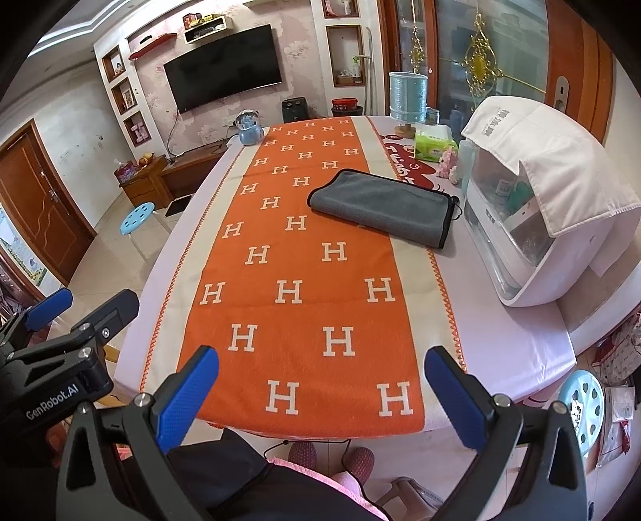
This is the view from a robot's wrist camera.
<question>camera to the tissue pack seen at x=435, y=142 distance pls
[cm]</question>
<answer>59.0</answer>
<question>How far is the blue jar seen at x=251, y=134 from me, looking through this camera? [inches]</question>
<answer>33.0</answer>
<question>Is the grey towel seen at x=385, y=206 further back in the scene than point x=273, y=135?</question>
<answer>Nope.</answer>
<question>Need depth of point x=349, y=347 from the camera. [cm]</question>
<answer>33.4</answer>
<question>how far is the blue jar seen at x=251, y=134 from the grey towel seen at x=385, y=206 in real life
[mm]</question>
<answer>689</answer>
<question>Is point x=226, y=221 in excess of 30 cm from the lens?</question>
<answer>Yep.</answer>
